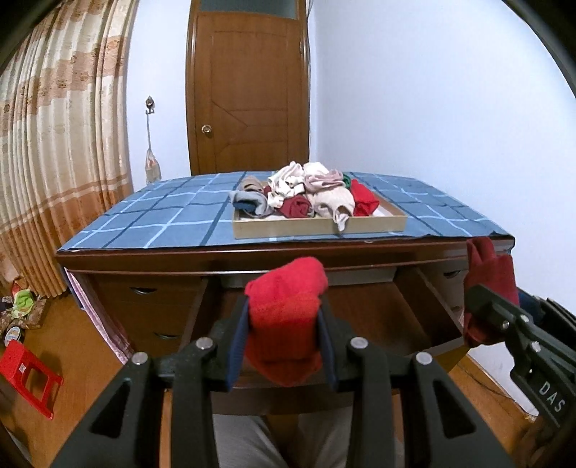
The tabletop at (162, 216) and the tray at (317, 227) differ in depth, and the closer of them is the tray.
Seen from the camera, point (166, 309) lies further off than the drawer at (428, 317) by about 4 inches.
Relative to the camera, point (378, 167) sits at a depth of 43 inches.
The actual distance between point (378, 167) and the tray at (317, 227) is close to 38 inches.
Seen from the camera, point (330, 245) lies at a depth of 13 inches.
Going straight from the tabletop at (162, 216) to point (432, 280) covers 26 inches.
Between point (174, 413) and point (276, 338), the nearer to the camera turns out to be point (174, 413).
